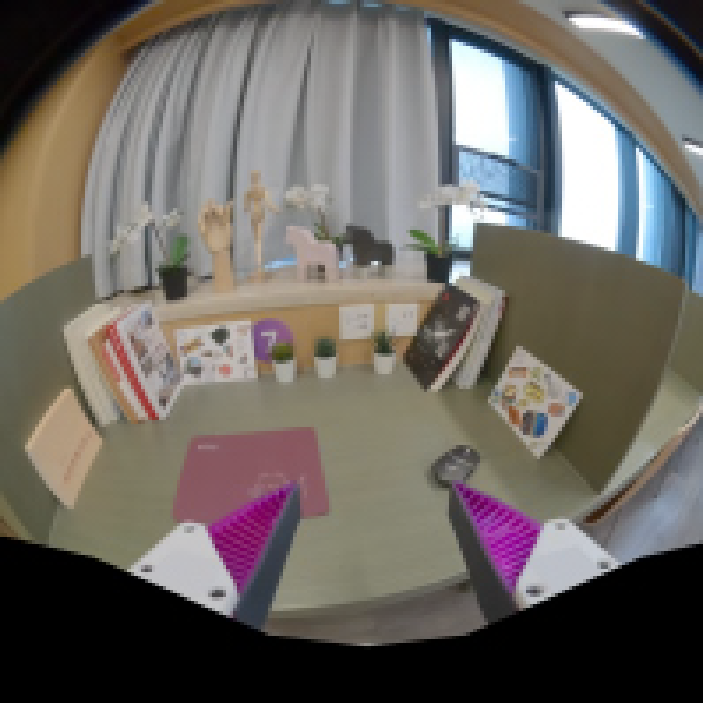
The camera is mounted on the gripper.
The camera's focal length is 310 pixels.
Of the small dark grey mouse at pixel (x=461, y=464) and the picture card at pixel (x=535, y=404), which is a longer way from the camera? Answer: picture card
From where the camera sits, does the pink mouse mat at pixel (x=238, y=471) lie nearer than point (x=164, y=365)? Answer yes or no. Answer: Yes
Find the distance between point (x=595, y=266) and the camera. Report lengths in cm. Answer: 38.1
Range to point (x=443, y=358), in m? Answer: 0.695
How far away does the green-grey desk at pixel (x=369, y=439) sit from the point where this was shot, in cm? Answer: 56.8
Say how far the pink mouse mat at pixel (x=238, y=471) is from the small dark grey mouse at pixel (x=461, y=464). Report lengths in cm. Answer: 37.9
